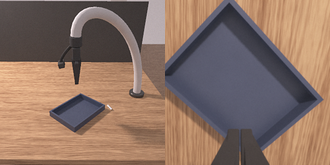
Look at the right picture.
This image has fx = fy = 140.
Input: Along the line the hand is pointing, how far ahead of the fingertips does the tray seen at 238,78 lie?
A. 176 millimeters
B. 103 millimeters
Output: A.
